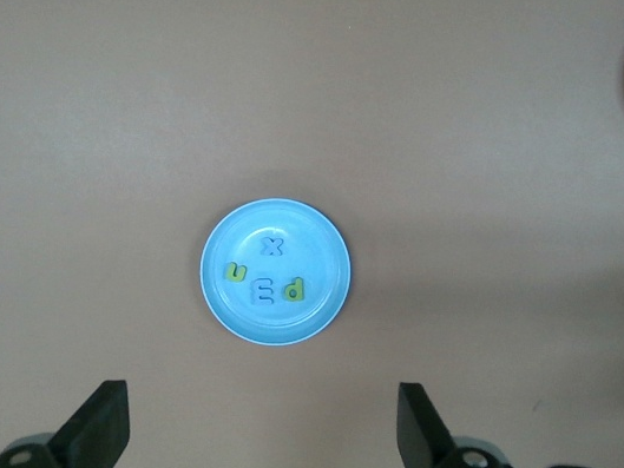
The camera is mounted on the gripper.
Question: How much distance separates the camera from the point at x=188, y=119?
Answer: 23.6 inches

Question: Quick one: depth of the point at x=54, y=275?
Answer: 24.0 inches

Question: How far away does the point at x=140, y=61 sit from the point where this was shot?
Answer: 23.1 inches

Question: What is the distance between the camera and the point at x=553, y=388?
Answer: 26.7 inches

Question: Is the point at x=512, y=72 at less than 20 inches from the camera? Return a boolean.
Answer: False

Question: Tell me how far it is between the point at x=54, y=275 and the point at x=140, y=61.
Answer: 12.3 inches

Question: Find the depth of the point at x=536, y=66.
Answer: 24.5 inches

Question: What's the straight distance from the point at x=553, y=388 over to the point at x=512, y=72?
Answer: 17.9 inches

